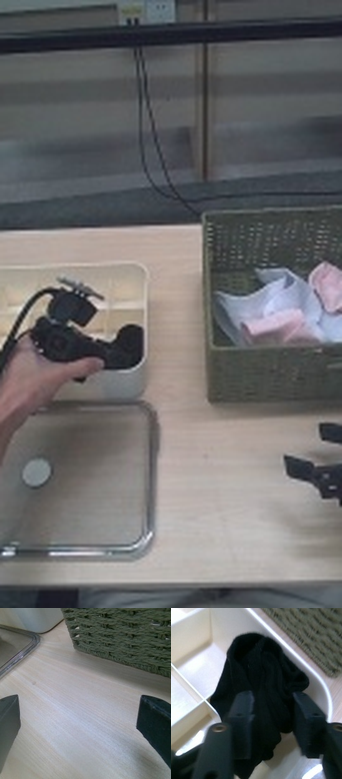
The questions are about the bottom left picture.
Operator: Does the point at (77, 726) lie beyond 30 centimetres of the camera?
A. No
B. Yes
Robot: A
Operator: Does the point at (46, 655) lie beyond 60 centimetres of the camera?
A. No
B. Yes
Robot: A
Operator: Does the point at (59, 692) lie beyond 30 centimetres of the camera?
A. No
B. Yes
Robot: A
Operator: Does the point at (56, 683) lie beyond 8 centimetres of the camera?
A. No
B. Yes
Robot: B
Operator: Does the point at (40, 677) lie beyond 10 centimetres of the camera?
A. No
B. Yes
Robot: B
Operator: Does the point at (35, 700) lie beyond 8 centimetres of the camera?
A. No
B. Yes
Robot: B
